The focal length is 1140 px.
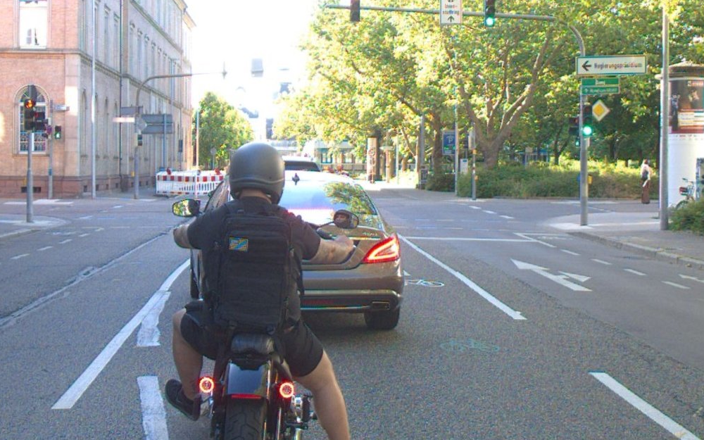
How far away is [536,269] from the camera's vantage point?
17.5 metres

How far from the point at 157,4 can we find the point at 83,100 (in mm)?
25213

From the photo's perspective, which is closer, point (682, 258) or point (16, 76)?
point (682, 258)

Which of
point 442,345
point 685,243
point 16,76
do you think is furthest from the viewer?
point 16,76

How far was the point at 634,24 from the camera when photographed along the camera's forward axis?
51144 mm

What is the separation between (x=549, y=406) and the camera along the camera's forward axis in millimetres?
7445

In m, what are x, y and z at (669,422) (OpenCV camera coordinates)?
(1.93, 1.17, 7.08)

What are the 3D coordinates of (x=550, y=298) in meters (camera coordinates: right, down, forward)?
(2.34, 0.88, 13.53)

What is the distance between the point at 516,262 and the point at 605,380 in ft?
33.7

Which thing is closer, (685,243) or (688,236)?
(685,243)

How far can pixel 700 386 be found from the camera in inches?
325

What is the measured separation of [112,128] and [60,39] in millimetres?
9922

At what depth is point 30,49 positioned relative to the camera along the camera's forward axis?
4754cm

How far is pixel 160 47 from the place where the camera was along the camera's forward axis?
244 ft

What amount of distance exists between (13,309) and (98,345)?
3.19 meters

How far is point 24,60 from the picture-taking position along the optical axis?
47396 millimetres

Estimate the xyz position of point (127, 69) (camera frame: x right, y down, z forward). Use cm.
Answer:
(-1194, -766, 5992)

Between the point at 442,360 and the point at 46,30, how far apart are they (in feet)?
138

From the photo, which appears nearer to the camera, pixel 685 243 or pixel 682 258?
pixel 682 258

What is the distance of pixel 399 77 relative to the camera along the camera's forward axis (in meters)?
69.5

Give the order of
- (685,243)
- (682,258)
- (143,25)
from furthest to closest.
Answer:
(143,25) → (685,243) → (682,258)

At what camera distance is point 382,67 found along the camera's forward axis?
70399 mm

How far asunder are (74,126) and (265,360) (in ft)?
147
